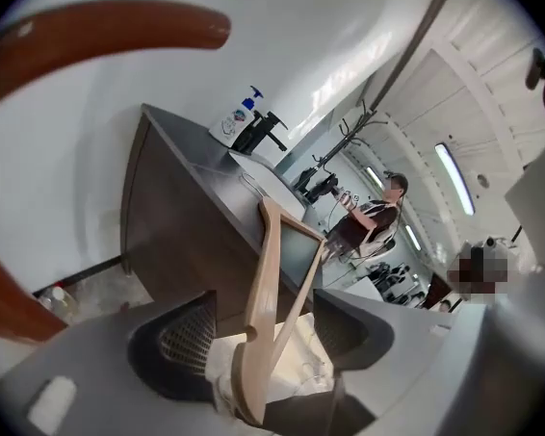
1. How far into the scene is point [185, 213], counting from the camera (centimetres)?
Maybe 20.4 cm.
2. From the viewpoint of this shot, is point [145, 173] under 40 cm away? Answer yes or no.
Yes
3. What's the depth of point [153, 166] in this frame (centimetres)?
I'd say 20.9 cm.
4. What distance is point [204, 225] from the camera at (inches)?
That's 7.6 in.
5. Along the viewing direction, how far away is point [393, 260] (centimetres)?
Roughly 386.0 cm from the viewpoint.
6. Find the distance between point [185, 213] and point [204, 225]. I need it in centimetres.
Around 4.4 cm, point to point.
